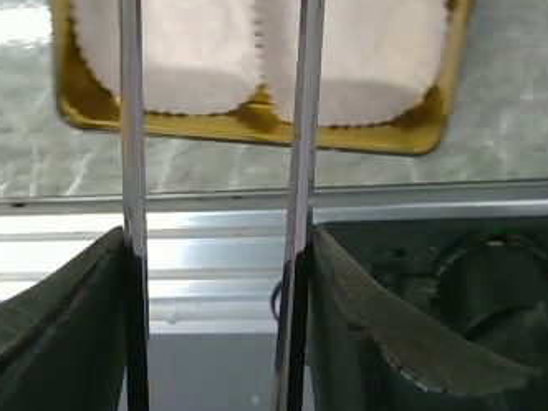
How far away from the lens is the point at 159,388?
437 millimetres

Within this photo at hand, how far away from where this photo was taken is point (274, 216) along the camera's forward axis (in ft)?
1.21

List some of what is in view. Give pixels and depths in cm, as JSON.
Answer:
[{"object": "gold tin", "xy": [244, 120], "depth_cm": 30.9}]

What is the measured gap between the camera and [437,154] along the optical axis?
0.34 meters

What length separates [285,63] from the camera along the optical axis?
299 millimetres

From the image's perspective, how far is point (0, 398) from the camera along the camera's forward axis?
0.226 ft

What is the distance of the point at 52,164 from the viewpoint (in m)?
0.36

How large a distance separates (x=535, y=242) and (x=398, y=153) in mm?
119

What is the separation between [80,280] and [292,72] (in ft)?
0.69

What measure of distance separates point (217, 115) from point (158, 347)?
17.8 centimetres

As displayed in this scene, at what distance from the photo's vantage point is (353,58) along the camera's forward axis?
1.025 feet

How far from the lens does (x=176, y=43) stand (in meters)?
0.31

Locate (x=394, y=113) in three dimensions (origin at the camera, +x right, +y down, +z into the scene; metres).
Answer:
(0.058, -0.045, 0.315)

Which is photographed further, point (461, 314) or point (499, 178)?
point (499, 178)

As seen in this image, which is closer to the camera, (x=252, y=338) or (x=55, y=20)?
(x=55, y=20)

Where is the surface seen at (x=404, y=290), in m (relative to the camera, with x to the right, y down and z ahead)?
(0.074, 0.048, 0.378)

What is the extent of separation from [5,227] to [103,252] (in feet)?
0.93

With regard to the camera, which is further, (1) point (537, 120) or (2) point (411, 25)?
(1) point (537, 120)
